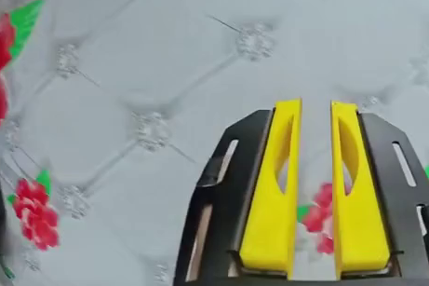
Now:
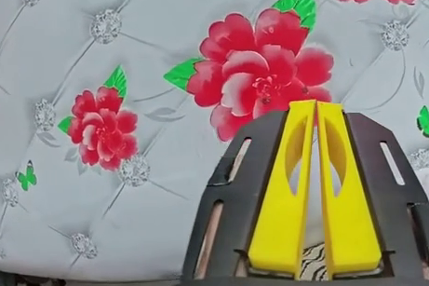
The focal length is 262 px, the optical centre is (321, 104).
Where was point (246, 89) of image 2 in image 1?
out of view
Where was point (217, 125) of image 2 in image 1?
out of view
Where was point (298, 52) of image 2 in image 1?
out of view
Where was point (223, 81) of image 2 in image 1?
out of view
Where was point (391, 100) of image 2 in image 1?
out of view
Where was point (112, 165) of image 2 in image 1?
hidden
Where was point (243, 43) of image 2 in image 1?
out of view
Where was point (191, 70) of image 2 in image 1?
out of view
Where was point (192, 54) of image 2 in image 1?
out of view
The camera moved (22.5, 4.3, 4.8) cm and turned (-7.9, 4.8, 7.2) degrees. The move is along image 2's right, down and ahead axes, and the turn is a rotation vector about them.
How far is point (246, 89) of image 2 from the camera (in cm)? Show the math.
In image 1: out of view, so can't triangulate
Estimated depth ~ 22.8 cm
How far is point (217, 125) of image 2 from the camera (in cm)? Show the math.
In image 1: out of view, so can't triangulate
Estimated depth ~ 22.2 cm
